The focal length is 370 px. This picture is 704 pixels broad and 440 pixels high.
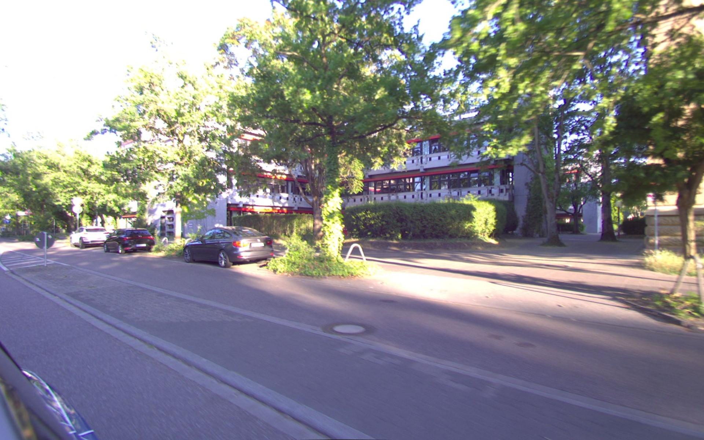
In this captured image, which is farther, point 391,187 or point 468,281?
point 391,187

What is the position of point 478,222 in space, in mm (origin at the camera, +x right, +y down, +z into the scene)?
(7269, 211, 20133)

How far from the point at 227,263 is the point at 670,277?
13521 mm

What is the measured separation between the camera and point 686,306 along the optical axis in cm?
614

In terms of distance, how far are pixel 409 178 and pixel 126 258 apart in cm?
3409

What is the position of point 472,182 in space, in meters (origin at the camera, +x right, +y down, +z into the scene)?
(14.41, -4.08, 41.74)

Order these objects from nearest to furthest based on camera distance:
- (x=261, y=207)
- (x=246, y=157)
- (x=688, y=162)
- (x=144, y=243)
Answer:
1. (x=688, y=162)
2. (x=144, y=243)
3. (x=246, y=157)
4. (x=261, y=207)

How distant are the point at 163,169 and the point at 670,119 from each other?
71.8ft

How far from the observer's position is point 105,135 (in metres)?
15.4

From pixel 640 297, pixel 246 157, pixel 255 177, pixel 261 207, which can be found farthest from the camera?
pixel 261 207

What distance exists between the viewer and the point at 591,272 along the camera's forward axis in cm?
1115

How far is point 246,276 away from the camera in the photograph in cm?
1141

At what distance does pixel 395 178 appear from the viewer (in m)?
47.2

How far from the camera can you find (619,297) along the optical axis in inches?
294

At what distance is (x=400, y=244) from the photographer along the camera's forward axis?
19753 mm

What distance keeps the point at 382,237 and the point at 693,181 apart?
13257 millimetres

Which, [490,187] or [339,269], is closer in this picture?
[339,269]

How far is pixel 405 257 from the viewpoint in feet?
55.4

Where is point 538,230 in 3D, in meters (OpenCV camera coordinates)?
(19.12, 1.14, 36.40)

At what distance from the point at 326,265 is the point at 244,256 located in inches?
143

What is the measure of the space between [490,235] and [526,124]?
15.4 m

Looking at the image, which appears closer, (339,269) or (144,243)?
(339,269)

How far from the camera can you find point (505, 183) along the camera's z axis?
130ft
